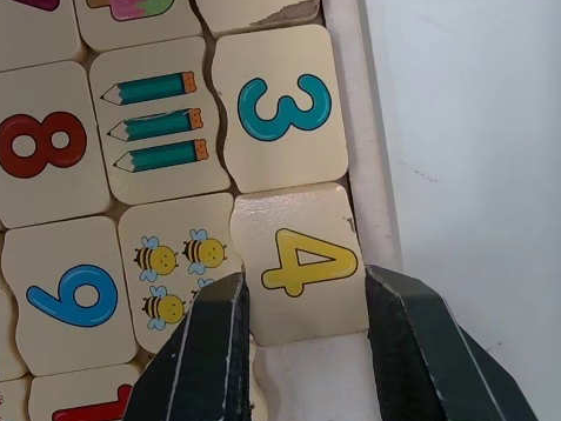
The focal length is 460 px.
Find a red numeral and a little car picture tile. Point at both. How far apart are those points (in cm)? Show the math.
Red numeral: at (18, 126), depth ≈ 10.3 cm
Little car picture tile: at (178, 247), depth ≈ 10.5 cm
Difference in the image plane ≈ 4.5 cm
Depth difference = 10.5 - 10.3 = 0.2 cm
Distance = sqrt(difference in the image plane^2 + depth difference^2) = sqrt(4.5^2 + 0.2^2) = 4.5 cm
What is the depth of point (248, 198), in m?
0.104
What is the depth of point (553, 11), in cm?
10.4
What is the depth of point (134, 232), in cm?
10.5
